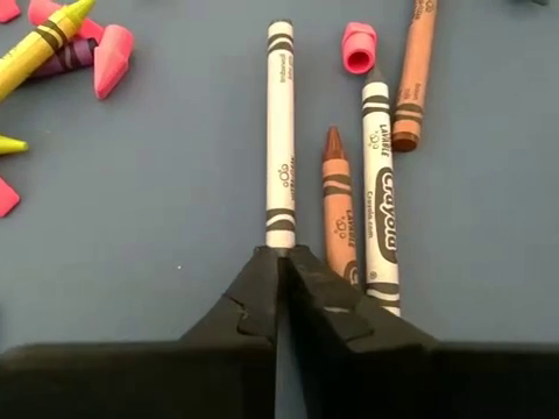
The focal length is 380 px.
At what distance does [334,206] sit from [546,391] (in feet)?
0.252

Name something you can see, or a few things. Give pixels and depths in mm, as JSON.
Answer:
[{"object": "white crayon", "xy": [281, 127], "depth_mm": 117}]

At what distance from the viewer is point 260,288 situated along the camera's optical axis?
3.11 inches

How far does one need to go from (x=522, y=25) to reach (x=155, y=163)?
14.5 cm

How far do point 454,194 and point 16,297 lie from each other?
0.443 feet

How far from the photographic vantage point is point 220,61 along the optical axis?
134 millimetres

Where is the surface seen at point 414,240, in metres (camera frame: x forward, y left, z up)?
(0.118, -0.040, -0.009)

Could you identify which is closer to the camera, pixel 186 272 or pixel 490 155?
pixel 186 272

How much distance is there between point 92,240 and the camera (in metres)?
0.109

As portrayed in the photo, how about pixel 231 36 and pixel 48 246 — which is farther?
pixel 231 36

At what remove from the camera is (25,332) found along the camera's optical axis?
9.9 cm

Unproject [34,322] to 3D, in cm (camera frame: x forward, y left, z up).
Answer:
(10.0, 6.9, -3.2)

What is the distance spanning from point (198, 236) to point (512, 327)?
0.093m

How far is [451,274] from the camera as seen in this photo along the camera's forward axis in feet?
0.377

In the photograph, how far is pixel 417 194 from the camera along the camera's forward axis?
4.83 inches

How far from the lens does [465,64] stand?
142 mm

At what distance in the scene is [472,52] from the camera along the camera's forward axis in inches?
5.67

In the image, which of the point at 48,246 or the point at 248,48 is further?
the point at 248,48
